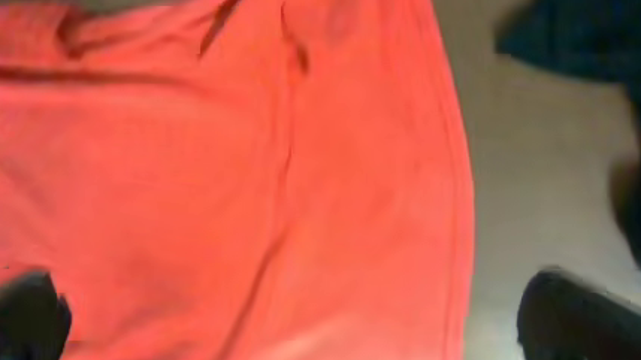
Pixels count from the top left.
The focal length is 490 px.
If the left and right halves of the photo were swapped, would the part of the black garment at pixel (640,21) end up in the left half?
Yes.
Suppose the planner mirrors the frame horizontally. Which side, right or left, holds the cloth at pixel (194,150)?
Right.
